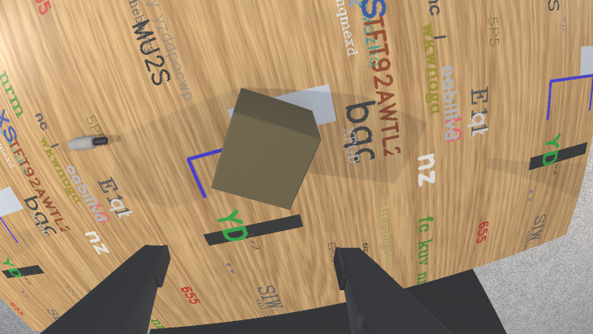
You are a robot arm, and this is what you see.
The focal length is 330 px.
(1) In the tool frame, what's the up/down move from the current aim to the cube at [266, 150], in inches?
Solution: 0.4 inches up
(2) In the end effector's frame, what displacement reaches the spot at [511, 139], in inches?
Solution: 7.7 inches to the right, 0.1 inches up, 4.3 inches forward
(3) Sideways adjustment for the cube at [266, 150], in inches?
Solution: 0.2 inches to the right
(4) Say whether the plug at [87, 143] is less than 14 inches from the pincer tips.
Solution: Yes
